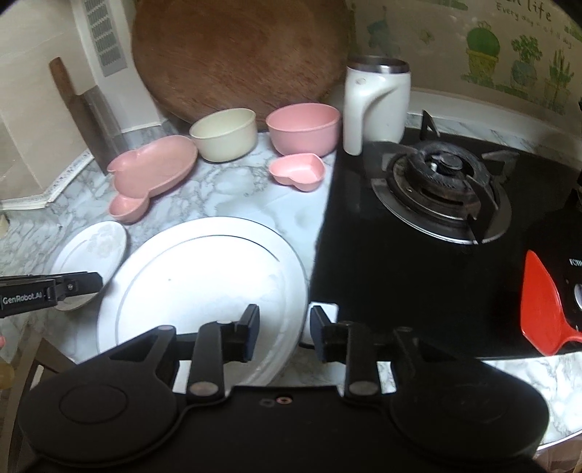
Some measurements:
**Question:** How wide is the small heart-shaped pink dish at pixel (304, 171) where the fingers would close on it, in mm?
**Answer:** About 73 mm across.

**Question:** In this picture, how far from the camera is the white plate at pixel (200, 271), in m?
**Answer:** Its depth is about 0.262 m.

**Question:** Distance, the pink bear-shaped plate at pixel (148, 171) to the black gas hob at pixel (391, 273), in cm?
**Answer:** The distance is about 44.1 cm.

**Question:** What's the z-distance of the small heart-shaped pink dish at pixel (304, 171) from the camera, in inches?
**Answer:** 14.5 in.

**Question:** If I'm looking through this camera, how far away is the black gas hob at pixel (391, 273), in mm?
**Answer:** Its depth is about 240 mm.

